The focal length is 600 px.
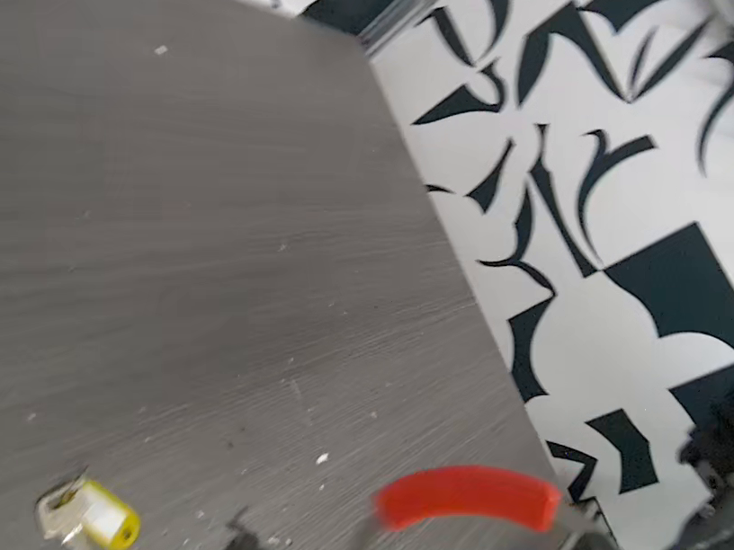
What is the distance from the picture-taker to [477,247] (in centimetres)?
90.7

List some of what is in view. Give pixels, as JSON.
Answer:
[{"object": "red segment", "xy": [462, 497]}]

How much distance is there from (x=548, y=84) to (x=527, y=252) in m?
0.227

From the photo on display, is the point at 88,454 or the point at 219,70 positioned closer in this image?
the point at 88,454

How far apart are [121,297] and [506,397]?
0.509 m

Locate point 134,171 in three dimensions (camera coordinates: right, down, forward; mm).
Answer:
(-187, -82, 505)

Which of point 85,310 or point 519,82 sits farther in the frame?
point 519,82

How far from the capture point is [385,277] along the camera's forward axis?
2.307 ft

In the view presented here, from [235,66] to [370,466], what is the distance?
42.0cm

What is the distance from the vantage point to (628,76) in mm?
754

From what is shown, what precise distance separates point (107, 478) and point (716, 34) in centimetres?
76.3

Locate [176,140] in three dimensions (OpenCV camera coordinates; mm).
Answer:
(-169, -117, 556)

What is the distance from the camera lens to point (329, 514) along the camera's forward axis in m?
0.503

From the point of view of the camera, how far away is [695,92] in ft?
2.321

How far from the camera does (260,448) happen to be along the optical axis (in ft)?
1.581

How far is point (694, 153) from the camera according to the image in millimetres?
716

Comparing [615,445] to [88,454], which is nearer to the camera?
[88,454]

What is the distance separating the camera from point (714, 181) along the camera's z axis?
0.705 meters
